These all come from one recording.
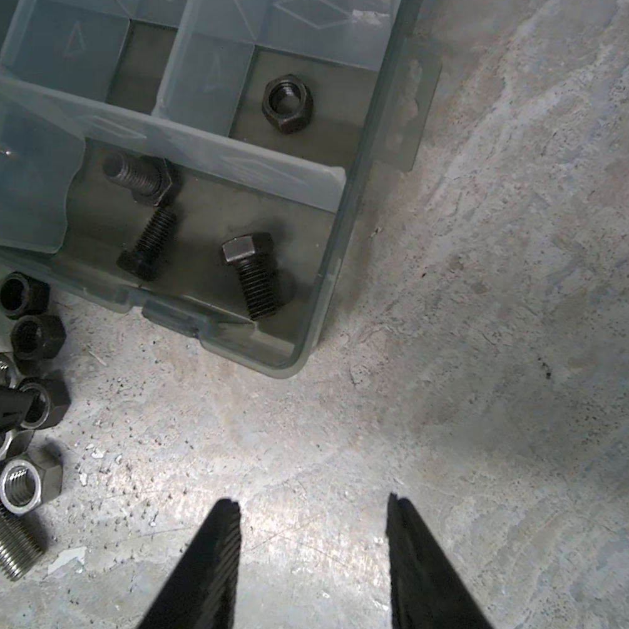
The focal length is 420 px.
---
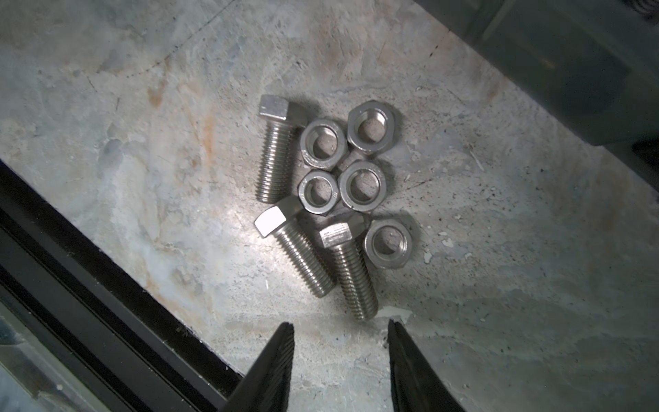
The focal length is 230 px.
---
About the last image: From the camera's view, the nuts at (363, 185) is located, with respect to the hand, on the right.
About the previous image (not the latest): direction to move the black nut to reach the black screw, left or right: left
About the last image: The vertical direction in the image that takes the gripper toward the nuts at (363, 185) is up.
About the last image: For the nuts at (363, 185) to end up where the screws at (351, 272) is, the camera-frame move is 0.6 cm to the left, 4.0 cm down and 0.7 cm back.
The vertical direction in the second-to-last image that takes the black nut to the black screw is down.
